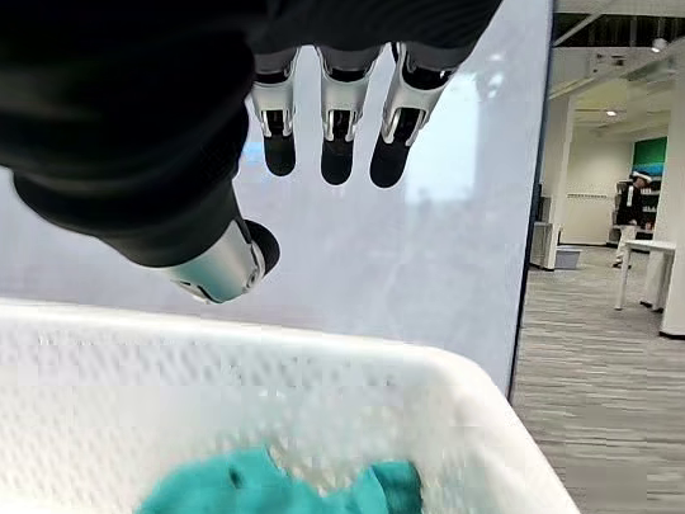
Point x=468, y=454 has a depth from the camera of 19.6 cm.
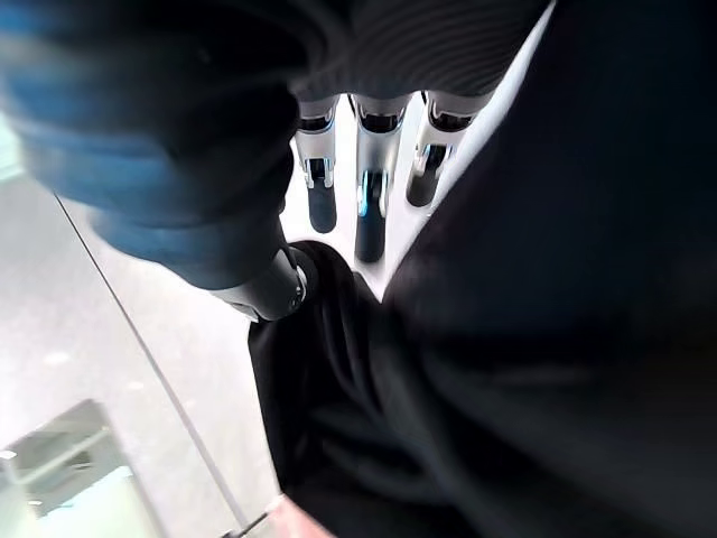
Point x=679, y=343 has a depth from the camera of 9.7 cm.
